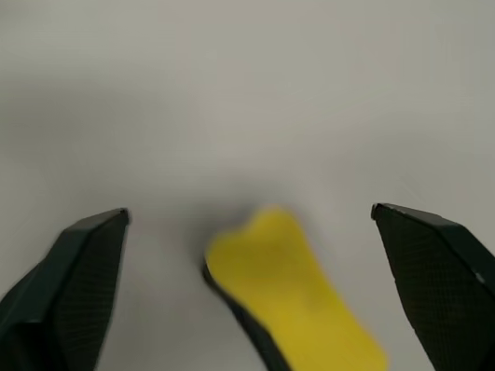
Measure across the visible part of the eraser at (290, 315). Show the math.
Real span ≈ 3.7 cm
Endpoints: (251, 341), (334, 287)
Apparent span = √((334 − 251)² + (341 − 287)²) = 99 px
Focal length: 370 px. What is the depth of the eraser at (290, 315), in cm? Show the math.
Distance = focal length × real span ÷ apparent span = 370 × 3.7 ÷ 99 = 13.8 cm
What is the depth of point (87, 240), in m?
0.074
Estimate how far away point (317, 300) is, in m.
0.135
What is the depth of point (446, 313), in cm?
7.1
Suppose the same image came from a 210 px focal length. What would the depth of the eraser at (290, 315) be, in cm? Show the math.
Distance = focal length × real span ÷ apparent span = 210 × 3.7 ÷ 99 = 7.8 cm
